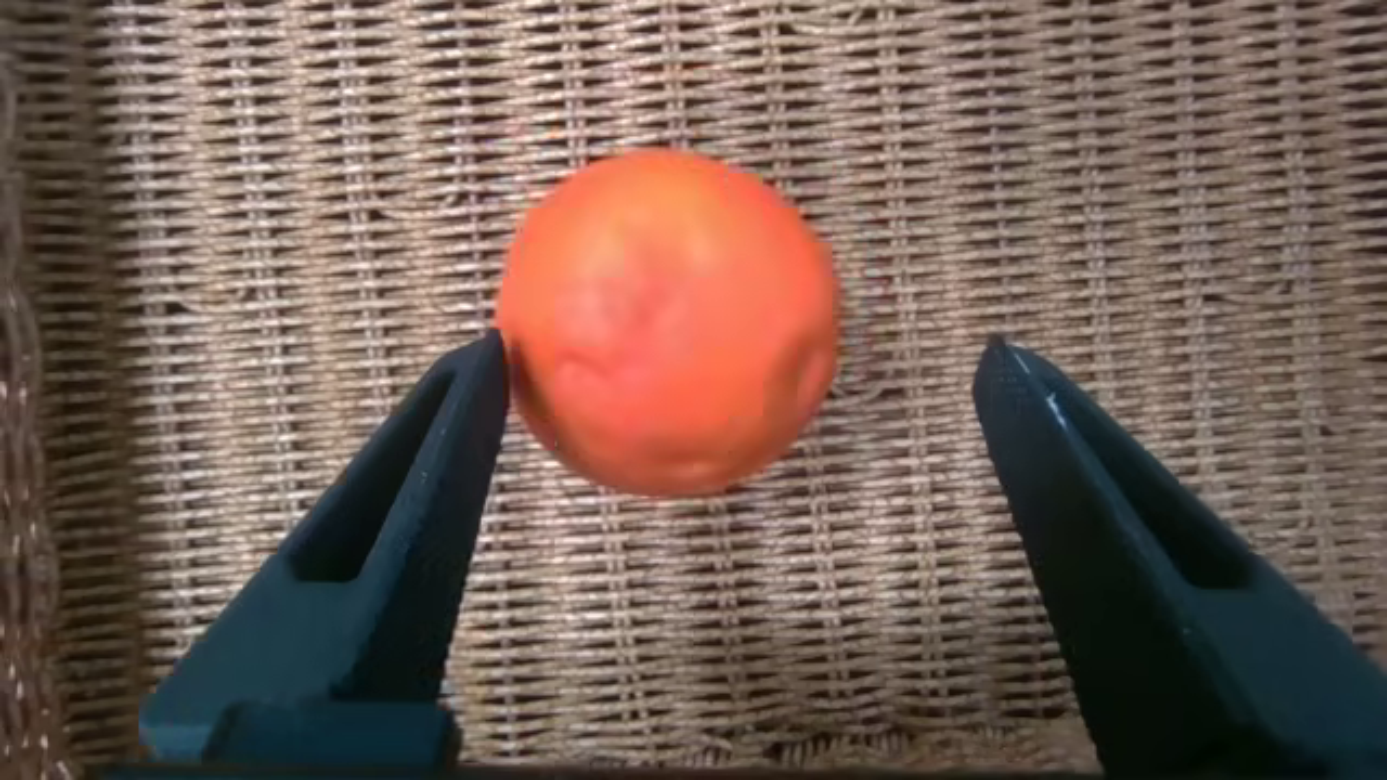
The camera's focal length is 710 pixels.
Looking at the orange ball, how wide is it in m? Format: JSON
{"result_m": 0.063}
